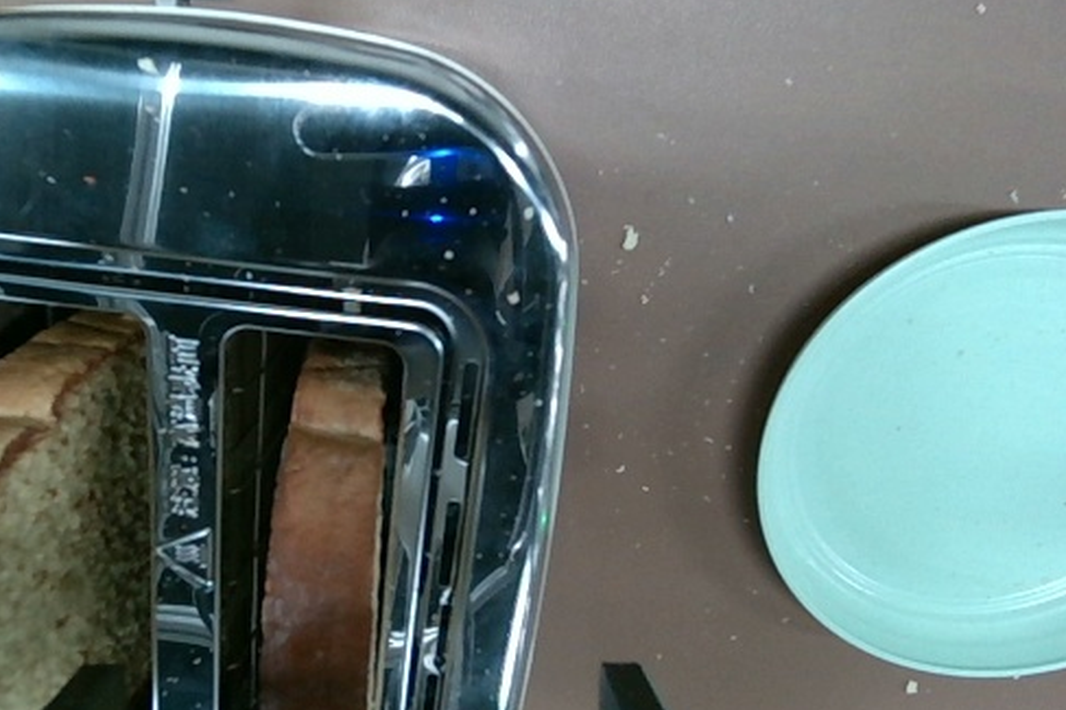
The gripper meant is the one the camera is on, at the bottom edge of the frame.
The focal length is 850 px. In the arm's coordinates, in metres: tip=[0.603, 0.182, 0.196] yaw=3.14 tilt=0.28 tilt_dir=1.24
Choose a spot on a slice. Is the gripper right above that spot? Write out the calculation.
Slice: pixel (326, 521)
Spot straight below the gripper: (364, 685)
Offset right in the image ≈ -0.004 m
Offset up in the image ≈ 0.040 m
Image right, in the arm's axes = (cos(yaw), sin(yaw)) = (cos(3.14), sin(3.14)) = (-1.000, 0.002)
Image up, in the arm's axes = (-sin(yaw), cos(yaw)) = (-0.002, -1.000)
Move = offset right × image right + offset up × image up = -0.004 × (-1.000, 0.002) + 0.040 × (-0.002, -1.000) = (0.004, -0.040) m
Goal = tip + move = (0.603, 0.182) + (0.004, -0.040) = (0.607, 0.142) m
Length of the move = √(0.004² + (-0.040)²) = 0.040 m
Lined up (within 0.02 m)? 0.040 ≥ 0.02, so no
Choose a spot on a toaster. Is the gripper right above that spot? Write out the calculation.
Toaster: pixel (243, 182)
Spot straight below the gripper: (364, 685)
Offset right in the image ≈ -0.021 m
Offset up in the image ≈ 0.094 m
Image right, in the arm's axes = (cos(yaw), sin(yaw)) = (cos(3.14), sin(3.14)) = (-1.000, 0.002)
Image up, in the arm's axes = (-sin(yaw), cos(yaw)) = (-0.002, -1.000)
Move = offset right × image right + offset up × image up = -0.021 × (-1.000, 0.002) + 0.094 × (-0.002, -1.000) = (0.021, -0.094) m
Goal = tip + move = (0.603, 0.182) + (0.021, -0.094) = (0.624, 0.088) m
Length of the move = √(0.021² + (-0.094)²) = 0.096 m
Lined up (within 0.02 m)? 0.096 ≥ 0.02, so no
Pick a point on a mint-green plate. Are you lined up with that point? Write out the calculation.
Mint-green plate: pixel (938, 442)
Spot straight below the gripper: (364, 685)
Offset right in the image ≈ 0.206 m
Offset up in the image ≈ -0.039 m, after correcting for the viewing angle (in raw pixels, the point is above the landing spot)
Image right, in the arm's axes = (cos(yaw), sin(yaw)) = (cos(3.14), sin(3.14)) = (-1.000, 0.002)
Image up, in the arm's axes = (-sin(yaw), cos(yaw)) = (-0.002, -1.000)
Move = offset right × image right + offset up × image up = 0.206 × (-1.000, 0.002) + (-0.039) × (-0.002, -1.000) = (-0.206, 0.039) m
Goal = tip + move = (0.603, 0.182) + (-0.206, 0.039) = (0.397, 0.221) m
Length of the move = √((-0.206)² + 0.039²) = 0.210 m
Lined up (within 0.02 m)? 0.210 ≥ 0.02, so no
